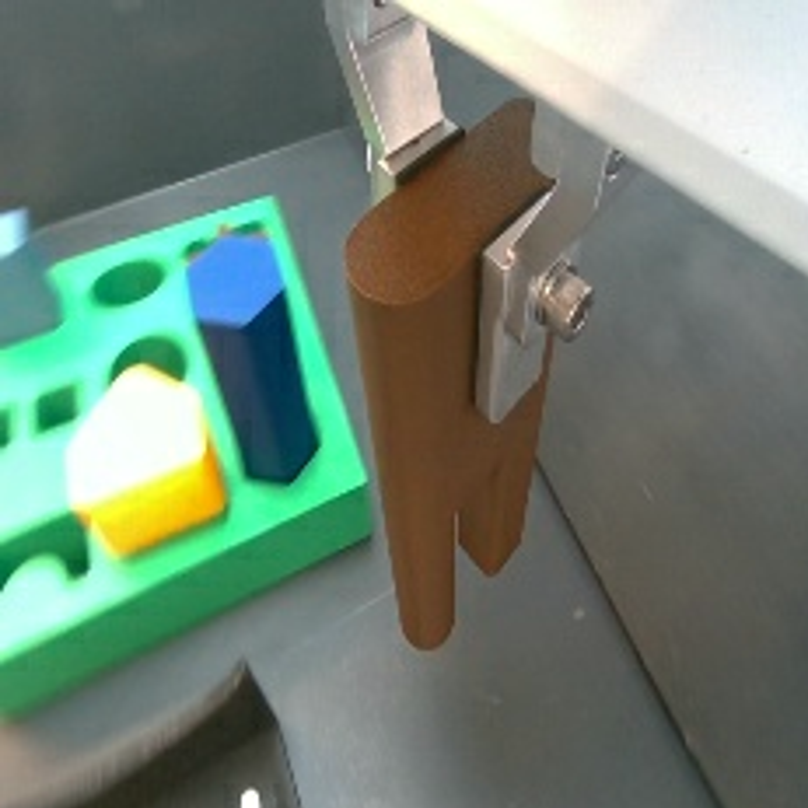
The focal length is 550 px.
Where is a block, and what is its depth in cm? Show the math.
Position in the image: (239, 295)
Opposite edges: (213, 367), (295, 349)
Size in pixels = √((295 − 213)² + (367 − 349)²) = 84 px
Physical size ≈ 4.0 cm
Depth = focal length × physical size ÷ size in pixels = 550 × 4.0 ÷ 84 = 26.2 cm
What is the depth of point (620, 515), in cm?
34.7
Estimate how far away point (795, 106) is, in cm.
6.1
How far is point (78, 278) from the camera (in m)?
0.400
